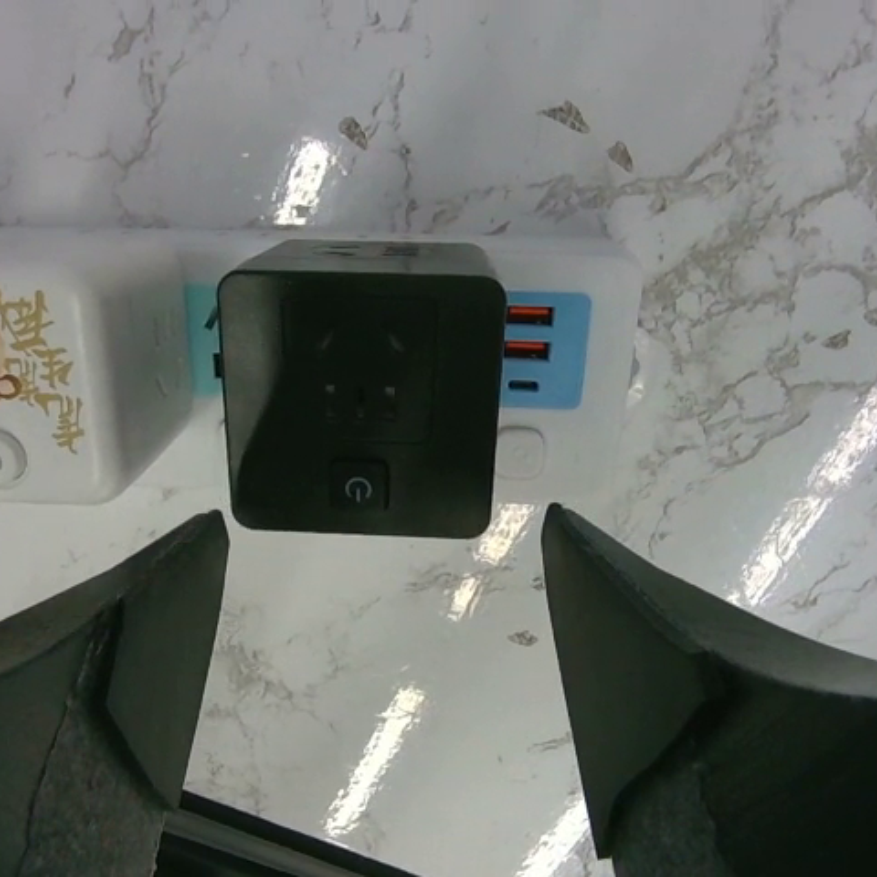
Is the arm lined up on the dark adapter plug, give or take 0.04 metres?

yes

